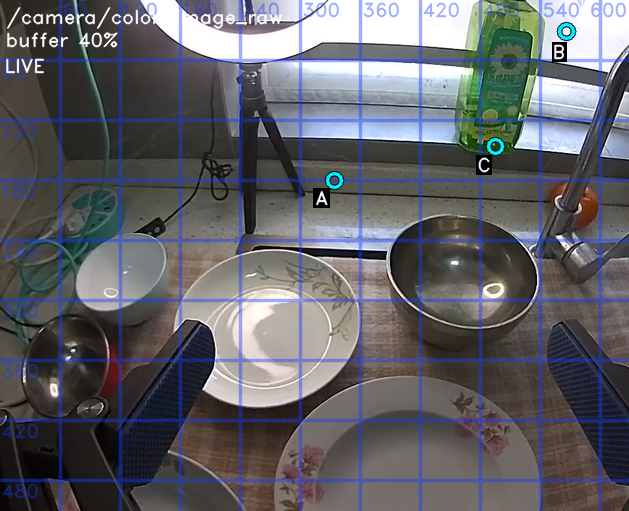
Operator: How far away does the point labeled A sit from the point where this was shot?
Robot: 22.4 in
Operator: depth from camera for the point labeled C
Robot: 18.9 in
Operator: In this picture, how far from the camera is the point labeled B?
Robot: 16.0 in
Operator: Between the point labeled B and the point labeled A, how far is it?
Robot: 16.2 in
